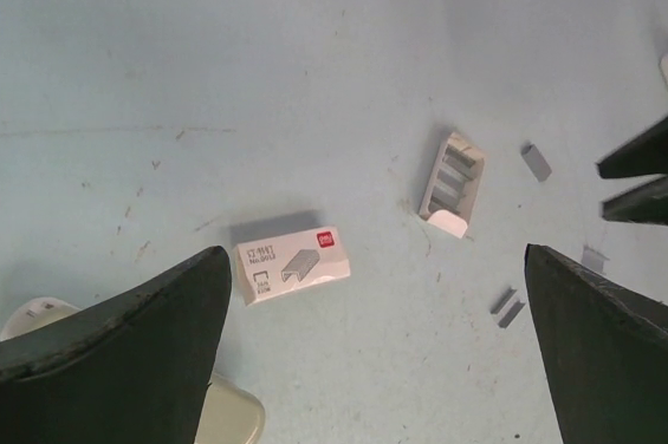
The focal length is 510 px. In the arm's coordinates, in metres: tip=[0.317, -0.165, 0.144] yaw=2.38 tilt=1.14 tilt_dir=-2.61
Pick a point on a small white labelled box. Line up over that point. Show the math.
Small white labelled box: at (293, 261)
Going straight down, the gripper lands at: (259, 272)
Error right in the image ≈ 0.018 m
Error up in the image ≈ 0.006 m
Image right, in the arm's axes = (cos(yaw), sin(yaw)) = (cos(2.38), sin(2.38)) = (-0.724, 0.690)
Image up, in the arm's axes = (-sin(yaw), cos(yaw)) = (-0.690, -0.724)
Move = error right × image right + error up × image up = 0.018 × (-0.724, 0.690) + 0.006 × (-0.690, -0.724) = (-0.017, 0.008) m
Goal = tip + move = (0.317, -0.165) + (-0.017, 0.008) = (0.300, -0.157) m
Length of the move = √((-0.017)² + 0.008²) = 0.019 m
Lined up already (within 0.02 m)? 0.019 < 0.02, so yes
